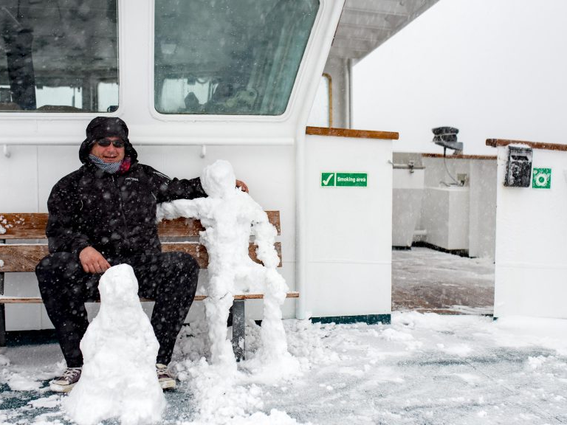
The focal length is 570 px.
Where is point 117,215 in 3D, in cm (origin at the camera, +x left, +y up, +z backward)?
(100, -2, -346)

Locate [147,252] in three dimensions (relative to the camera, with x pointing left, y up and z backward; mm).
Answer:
(839, -248, -3543)

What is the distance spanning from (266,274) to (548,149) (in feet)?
8.67

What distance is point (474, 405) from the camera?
3019 mm

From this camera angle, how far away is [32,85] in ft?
13.0

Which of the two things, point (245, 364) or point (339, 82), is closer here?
point (245, 364)

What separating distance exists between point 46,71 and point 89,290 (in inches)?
65.4

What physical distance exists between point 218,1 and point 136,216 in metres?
1.60

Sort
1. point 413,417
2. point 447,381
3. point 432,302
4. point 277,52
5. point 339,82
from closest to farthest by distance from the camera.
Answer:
point 413,417 → point 447,381 → point 277,52 → point 432,302 → point 339,82

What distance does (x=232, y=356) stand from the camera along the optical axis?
342 centimetres

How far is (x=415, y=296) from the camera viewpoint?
5.70 meters

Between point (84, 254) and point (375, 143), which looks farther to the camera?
point (375, 143)

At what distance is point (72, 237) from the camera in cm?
331

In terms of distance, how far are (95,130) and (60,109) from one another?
791mm

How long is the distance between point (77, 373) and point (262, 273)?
121cm

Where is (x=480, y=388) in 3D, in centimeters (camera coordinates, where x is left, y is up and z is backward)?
(-113, -101, -326)

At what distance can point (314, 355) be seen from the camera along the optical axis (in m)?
3.77

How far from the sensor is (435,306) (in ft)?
17.3

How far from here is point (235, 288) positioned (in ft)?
11.8

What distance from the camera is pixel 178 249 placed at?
12.6ft

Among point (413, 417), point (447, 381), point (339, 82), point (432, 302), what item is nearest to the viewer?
point (413, 417)

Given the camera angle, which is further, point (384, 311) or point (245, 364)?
point (384, 311)

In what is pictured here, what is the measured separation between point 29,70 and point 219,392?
2535 millimetres
